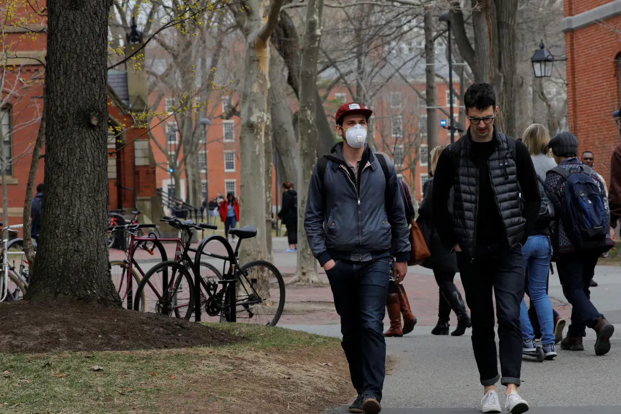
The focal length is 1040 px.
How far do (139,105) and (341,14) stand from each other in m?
8.48

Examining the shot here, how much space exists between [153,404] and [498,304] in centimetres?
223

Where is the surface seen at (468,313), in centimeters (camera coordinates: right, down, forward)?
(179, 120, 1182)

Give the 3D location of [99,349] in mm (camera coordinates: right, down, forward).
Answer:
(-1537, 1037, 7660)

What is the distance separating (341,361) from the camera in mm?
8845

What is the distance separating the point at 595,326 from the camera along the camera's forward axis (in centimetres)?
905

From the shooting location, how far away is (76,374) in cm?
677

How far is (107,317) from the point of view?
8255 mm

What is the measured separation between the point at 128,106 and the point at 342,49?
10692 mm

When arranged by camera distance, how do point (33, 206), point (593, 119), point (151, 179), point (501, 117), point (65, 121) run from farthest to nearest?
1. point (151, 179)
2. point (593, 119)
3. point (501, 117)
4. point (33, 206)
5. point (65, 121)

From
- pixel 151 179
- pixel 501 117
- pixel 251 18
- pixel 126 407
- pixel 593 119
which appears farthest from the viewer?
pixel 151 179

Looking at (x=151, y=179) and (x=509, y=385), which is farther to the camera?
(x=151, y=179)

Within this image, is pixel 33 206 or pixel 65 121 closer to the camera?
pixel 65 121

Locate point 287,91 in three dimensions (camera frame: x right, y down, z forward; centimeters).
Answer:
(-61, -303, 2741)

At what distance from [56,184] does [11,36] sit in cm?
2214

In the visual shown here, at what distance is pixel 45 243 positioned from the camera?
8552 millimetres

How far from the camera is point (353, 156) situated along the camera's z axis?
678 centimetres

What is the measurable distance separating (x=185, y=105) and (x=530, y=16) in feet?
96.1

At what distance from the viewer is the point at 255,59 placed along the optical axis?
14229 mm

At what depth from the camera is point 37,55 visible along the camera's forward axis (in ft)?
97.2

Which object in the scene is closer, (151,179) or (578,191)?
(578,191)

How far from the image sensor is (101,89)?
8697 mm

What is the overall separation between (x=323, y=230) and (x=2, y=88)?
2157cm
